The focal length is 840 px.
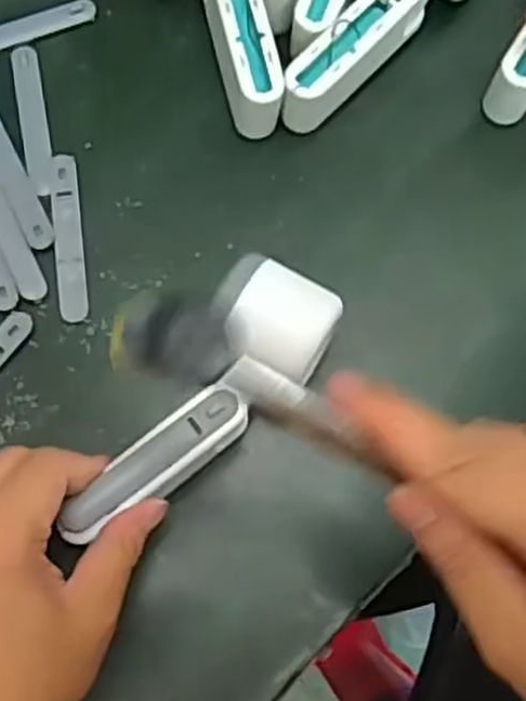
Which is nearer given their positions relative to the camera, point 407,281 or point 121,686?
point 121,686

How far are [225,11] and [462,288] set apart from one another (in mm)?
192

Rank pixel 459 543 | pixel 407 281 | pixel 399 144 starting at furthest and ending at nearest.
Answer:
pixel 399 144, pixel 407 281, pixel 459 543

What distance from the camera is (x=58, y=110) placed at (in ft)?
1.59

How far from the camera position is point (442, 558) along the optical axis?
27.9cm

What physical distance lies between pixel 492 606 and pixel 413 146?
0.28 m

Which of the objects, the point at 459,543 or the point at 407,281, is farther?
the point at 407,281

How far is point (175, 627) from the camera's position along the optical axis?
393mm

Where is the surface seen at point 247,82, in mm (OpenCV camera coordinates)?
(-9, -139, 452)

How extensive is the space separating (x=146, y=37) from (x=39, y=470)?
10.94 inches

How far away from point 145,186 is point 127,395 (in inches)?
4.72

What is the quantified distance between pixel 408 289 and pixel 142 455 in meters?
0.16

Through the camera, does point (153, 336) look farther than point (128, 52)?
No

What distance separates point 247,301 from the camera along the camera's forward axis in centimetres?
39.8

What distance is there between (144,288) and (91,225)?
0.05m

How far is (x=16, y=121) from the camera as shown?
481 mm

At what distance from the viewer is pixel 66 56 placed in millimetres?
493

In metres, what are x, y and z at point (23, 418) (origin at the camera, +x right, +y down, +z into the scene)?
(-0.125, 0.035, 0.431)

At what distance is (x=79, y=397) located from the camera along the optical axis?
43.8cm

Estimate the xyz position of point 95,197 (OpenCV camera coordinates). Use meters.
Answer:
(-0.093, -0.084, 0.468)

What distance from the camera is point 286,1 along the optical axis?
47.2cm

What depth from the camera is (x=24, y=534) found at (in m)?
0.32

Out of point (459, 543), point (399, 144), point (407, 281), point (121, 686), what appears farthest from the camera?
point (399, 144)
